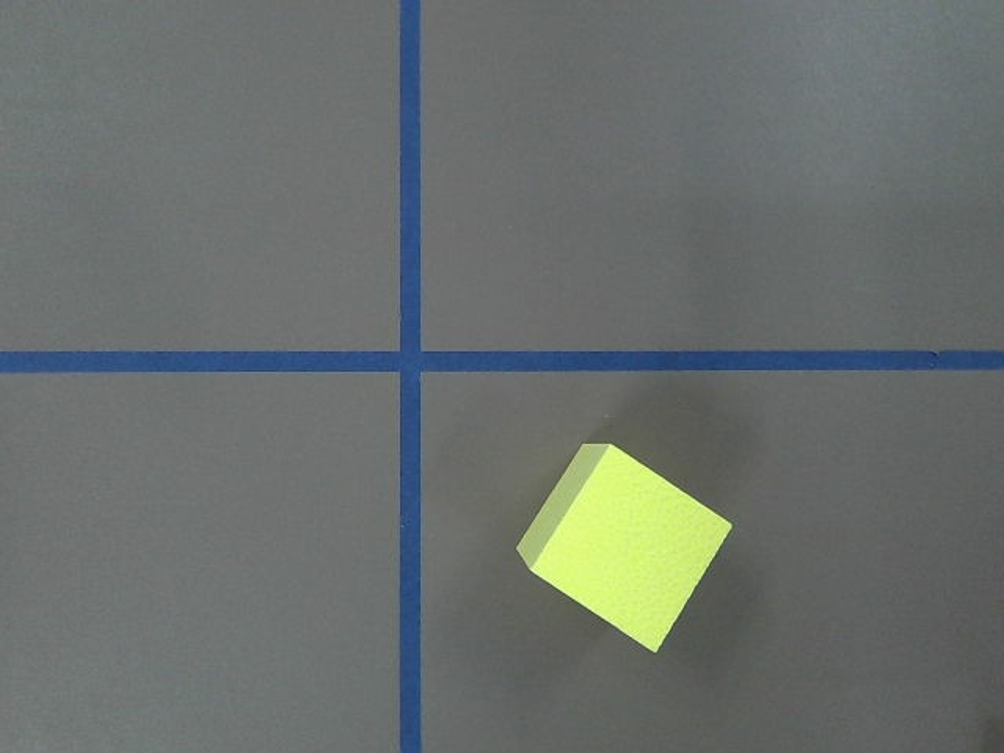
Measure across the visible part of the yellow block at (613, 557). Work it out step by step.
Real size ≈ 6.0 cm
Edges: (582, 604), (665, 479)
Size in the image = √((665 − 582)² + (604 − 479)²) = 150 px
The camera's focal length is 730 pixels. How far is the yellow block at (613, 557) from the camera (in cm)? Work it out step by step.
Depth = focal length × real size ÷ size in the image = 730 × 6.0 ÷ 150 = 29.2 cm
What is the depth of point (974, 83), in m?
0.380
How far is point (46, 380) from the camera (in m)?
0.339
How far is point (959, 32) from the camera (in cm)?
38.1
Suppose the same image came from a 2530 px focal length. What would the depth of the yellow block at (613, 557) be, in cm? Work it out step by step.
Depth = focal length × real size ÷ size in the image = 2530 × 6.0 ÷ 150 = 101.2 cm
